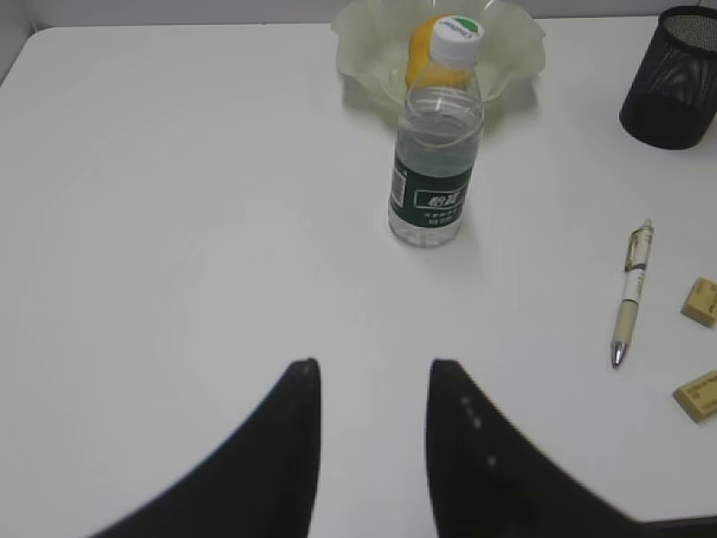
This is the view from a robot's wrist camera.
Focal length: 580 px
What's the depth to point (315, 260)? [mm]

About 441 millimeters.

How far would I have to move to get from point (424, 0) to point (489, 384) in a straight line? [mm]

I'd say 439 millimeters.

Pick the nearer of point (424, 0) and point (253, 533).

I'd say point (253, 533).

